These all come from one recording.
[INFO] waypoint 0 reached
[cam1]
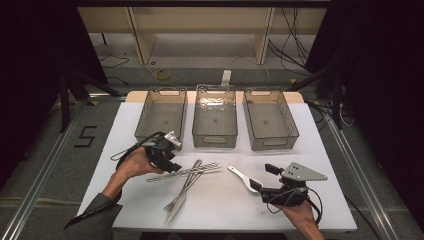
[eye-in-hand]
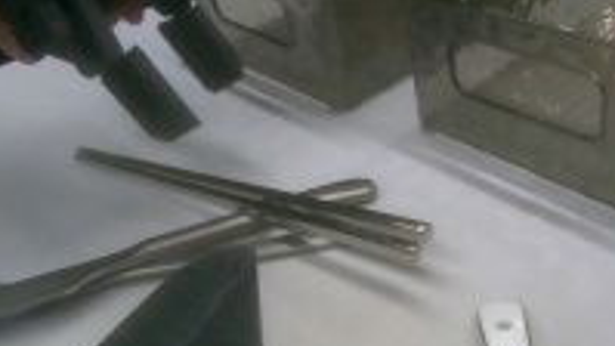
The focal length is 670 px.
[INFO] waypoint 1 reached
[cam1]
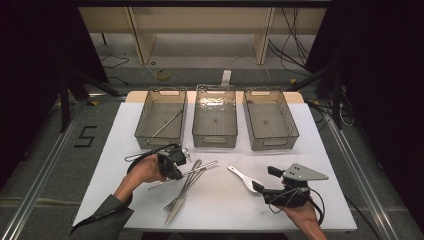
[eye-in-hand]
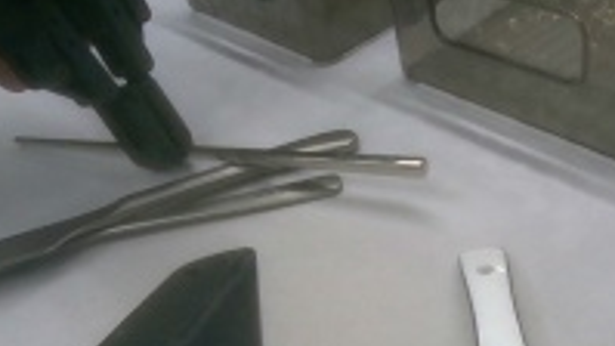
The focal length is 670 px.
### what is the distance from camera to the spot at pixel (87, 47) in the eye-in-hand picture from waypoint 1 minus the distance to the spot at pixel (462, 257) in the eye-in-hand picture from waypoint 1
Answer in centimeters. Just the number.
6.1

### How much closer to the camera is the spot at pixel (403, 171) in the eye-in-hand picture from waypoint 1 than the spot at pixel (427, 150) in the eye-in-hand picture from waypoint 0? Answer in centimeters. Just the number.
5.3

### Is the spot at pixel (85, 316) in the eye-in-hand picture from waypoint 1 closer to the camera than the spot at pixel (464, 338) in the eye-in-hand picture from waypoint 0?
no

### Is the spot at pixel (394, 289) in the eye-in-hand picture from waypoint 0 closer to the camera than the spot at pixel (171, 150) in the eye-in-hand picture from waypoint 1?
yes

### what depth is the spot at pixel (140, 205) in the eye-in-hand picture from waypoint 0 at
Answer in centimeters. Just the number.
35.6

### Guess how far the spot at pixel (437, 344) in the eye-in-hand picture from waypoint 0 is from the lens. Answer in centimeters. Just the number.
23.8

